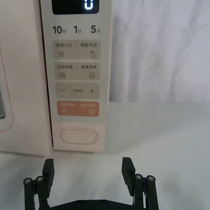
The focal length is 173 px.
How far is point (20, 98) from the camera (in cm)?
24.7
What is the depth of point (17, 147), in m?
0.287
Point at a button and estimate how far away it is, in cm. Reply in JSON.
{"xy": [78, 136], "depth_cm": 26.0}
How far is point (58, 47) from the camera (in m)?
0.210
